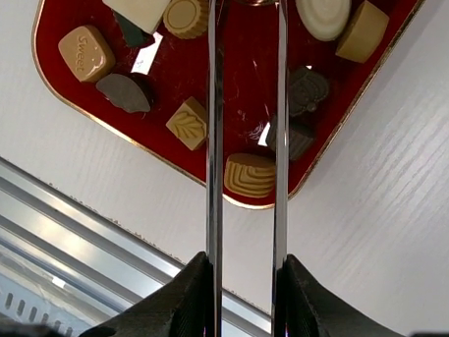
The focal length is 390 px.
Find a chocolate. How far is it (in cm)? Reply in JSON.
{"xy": [124, 92], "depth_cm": 21.4}
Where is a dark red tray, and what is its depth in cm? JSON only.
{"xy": [71, 4], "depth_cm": 20.7}
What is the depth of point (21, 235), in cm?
28.3
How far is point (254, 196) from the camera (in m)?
0.211
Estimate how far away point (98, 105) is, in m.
0.219
